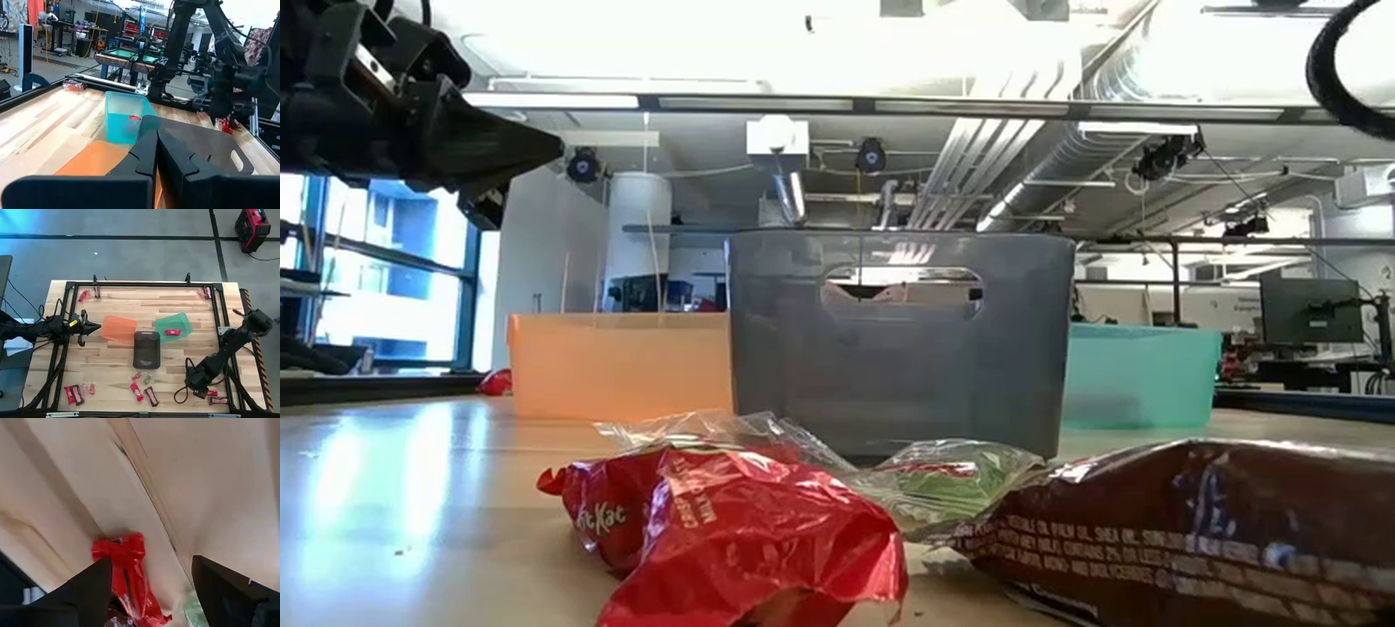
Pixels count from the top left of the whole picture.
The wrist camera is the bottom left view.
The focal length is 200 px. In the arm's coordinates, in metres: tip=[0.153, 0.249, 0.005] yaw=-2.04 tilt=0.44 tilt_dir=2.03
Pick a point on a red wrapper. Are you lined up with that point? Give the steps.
Red wrapper: at (130, 572)
Going straight down, the gripper lands at: (159, 550)
Error right in the picture ≈ -0.015 m
Error up in the picture ≈ -0.010 m
Picture right, in the arm's axes = (cos(yaw), sin(yaw)) = (cos(-2.04), sin(-2.04)) = (-0.452, -0.892)
Picture up, in the arm's axes = (-sin(yaw), cos(yaw)) = (0.892, -0.452)
Move = error right * picture right + error up * picture up = -0.015 * (-0.452, -0.892) + (-0.010) * (0.892, -0.452) = (-0.002, 0.018) m
New position = tip + move = (0.153, 0.249) + (-0.002, 0.018) = (0.151, 0.267) m
Distance to move = sqrt((-0.002)^2 + 0.018^2) = 0.018 m
Lined up (within 0.02 m)? 0.018 < 0.02, so yes
